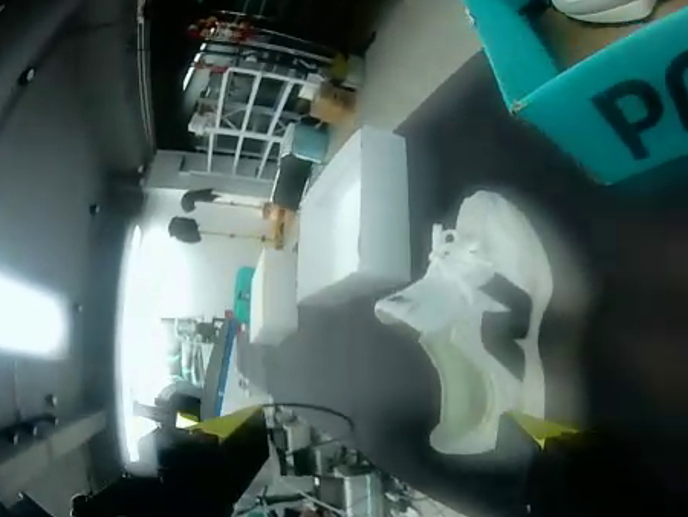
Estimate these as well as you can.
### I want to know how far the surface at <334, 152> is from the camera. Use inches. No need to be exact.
139 inches.

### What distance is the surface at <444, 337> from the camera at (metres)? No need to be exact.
It's about 0.29 metres away.

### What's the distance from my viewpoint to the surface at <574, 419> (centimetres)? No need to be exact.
Close to 23 centimetres.

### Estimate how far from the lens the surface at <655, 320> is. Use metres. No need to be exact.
Maybe 0.17 metres.

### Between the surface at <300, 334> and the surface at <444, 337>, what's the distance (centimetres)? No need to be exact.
I'd say 92 centimetres.

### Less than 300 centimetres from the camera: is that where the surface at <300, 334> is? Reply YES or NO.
YES

